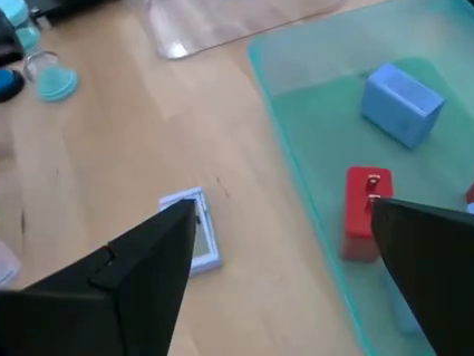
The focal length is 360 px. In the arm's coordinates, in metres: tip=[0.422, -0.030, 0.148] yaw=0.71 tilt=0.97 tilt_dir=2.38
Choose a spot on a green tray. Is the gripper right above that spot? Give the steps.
Green tray: at (289, 78)
Spot straight below the gripper: (305, 319)
Offset right in the image ≈ 0.001 m
Offset up in the image ≈ 0.209 m
Image right, in the arm's axes = (cos(yaw), sin(yaw)) = (cos(0.71), sin(0.71)) = (0.758, 0.652)
Image up, in the arm's axes = (-sin(yaw), cos(yaw)) = (-0.652, 0.758)
Move = offset right × image right + offset up × image up = 0.001 × (0.758, 0.652) + 0.209 × (-0.652, 0.758) = (-0.136, 0.159) m
New position = tip + move = (0.422, -0.030) + (-0.136, 0.159) = (0.286, 0.129) m
Distance to move = √((-0.136)² + 0.159²) = 0.209 m
Lined up (within 0.02 m)? 0.209 ≥ 0.02, so no
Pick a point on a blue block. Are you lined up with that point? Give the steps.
Blue block: at (400, 105)
Spot straight below the gripper: (305, 319)
Offset right in the image ≈ 0.085 m
Offset up in the image ≈ 0.142 m
Image right, in the arm's axes = (cos(yaw), sin(yaw)) = (cos(0.71), sin(0.71)) = (0.758, 0.652)
Image up, in the arm's axes = (-sin(yaw), cos(yaw)) = (-0.652, 0.758)
Move = offset right × image right + offset up × image up = 0.085 × (0.758, 0.652) + 0.142 × (-0.652, 0.758) = (-0.028, 0.163) m
New position = tip + move = (0.422, -0.030) + (-0.028, 0.163) = (0.394, 0.133) m
Distance to move = √((-0.028)² + 0.163²) = 0.165 m
Lined up (within 0.02 m)? 0.165 ≥ 0.02, so no
